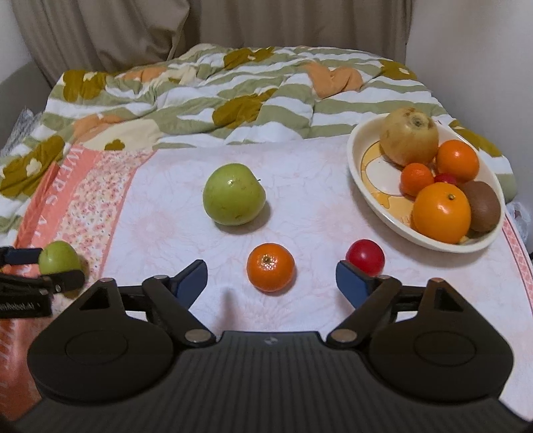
In this shot, the vertical image direction of the small red fruit at [365, 254] with respect to the white bowl at [380, 184] is down.
The vertical direction in the picture that takes the white bowl at [380, 184] to the tangerine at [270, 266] is down.
Taking the small red fruit at [365, 254] as reference, the kiwi appears on the right side in the photo.
